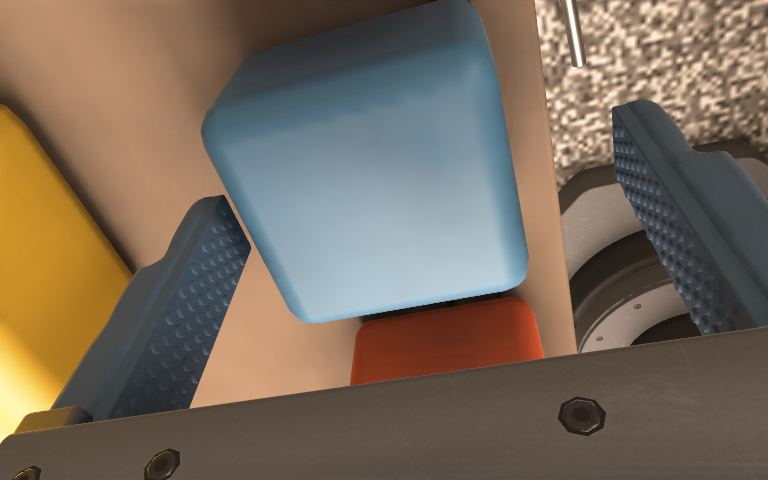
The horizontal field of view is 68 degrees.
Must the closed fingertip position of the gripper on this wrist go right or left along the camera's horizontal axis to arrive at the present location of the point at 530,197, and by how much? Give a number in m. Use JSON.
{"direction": "right", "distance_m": 0.041}

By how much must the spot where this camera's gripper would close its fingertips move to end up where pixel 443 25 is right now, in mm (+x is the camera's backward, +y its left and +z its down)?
(26, -6, -33)

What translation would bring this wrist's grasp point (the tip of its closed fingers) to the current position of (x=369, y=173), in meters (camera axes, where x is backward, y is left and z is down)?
(0.024, 0.011, 0.000)

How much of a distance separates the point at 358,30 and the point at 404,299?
71mm

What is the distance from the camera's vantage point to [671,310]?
26.46 inches

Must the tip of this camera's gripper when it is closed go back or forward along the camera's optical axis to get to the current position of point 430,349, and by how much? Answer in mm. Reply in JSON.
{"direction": "forward", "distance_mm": 47}

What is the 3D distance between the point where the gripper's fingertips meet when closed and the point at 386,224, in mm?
21

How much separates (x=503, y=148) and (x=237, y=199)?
6.4cm

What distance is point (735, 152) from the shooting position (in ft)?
2.171

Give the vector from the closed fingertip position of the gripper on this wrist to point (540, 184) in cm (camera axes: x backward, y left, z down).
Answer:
(-3.3, -4.4, -0.3)

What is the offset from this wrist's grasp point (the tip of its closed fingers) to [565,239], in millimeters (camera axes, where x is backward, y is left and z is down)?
(-579, -228, 15)

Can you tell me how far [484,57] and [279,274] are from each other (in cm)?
7.6

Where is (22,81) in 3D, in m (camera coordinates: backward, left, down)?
(-0.174, 0.111, -0.049)

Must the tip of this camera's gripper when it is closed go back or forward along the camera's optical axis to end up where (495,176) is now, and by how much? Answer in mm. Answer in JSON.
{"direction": "back", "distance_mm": 24}

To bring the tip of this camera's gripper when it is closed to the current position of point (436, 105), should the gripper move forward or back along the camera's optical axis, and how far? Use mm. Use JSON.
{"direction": "back", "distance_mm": 35}

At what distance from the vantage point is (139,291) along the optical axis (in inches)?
5.03

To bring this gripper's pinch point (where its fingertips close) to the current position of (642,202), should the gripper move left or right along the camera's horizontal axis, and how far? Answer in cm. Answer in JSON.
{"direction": "right", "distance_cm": 4.8}

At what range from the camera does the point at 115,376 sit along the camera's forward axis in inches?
4.23

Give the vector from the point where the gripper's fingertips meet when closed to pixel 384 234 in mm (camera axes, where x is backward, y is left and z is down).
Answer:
(14, 8, 14)

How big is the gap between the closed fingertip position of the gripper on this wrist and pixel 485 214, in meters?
0.026
